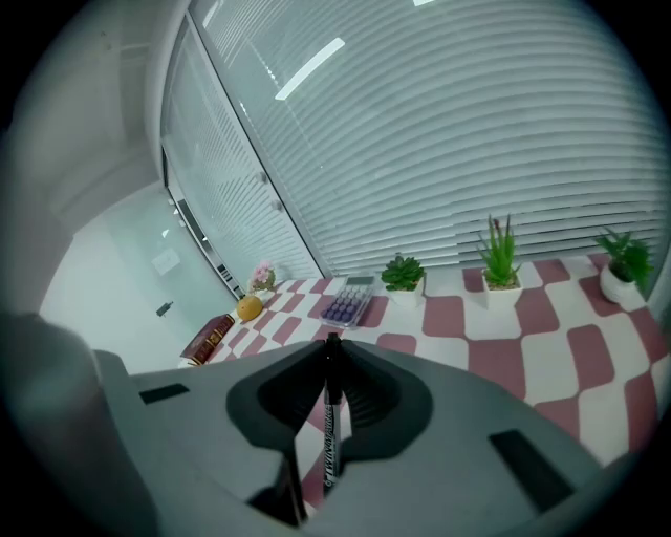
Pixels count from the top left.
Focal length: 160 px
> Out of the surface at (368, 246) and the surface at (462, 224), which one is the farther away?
It would be the surface at (368, 246).
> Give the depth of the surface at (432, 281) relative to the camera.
28.9 cm, roughly.
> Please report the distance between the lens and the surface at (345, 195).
That's 35.7 cm.
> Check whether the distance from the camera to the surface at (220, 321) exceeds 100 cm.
no
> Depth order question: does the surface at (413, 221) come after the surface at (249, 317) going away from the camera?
no
